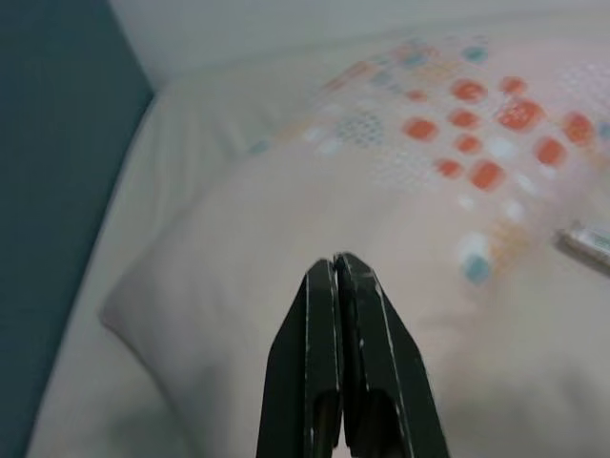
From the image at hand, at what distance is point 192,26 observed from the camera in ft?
2.608

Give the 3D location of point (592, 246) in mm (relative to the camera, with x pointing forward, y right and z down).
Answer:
(387, 286, 18)

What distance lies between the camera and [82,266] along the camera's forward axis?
56.2cm

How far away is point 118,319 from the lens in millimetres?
395

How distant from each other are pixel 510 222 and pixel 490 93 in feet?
0.487

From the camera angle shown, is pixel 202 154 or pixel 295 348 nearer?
pixel 295 348

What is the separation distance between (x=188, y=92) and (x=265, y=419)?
84.2 centimetres

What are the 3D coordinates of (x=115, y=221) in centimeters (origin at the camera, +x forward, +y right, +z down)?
(58.5, -28.7, -1.1)

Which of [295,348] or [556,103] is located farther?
[556,103]

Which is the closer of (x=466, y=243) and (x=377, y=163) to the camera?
(x=466, y=243)

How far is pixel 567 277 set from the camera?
396 millimetres

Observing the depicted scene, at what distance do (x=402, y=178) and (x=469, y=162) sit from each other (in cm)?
6.4

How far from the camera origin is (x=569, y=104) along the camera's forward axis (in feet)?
1.257

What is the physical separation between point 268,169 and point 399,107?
0.152m

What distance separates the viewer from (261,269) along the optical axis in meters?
0.329

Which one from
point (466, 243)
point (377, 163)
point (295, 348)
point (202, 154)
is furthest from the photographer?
point (202, 154)

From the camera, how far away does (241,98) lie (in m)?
0.768

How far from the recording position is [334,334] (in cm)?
7.5

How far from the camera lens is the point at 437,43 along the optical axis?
481 millimetres

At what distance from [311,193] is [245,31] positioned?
1.961 ft

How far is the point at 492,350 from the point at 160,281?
321mm

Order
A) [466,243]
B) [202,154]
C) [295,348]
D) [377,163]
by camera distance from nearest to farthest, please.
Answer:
1. [295,348]
2. [466,243]
3. [377,163]
4. [202,154]

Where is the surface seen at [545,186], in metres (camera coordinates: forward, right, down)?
(0.358, 0.222, -0.039)
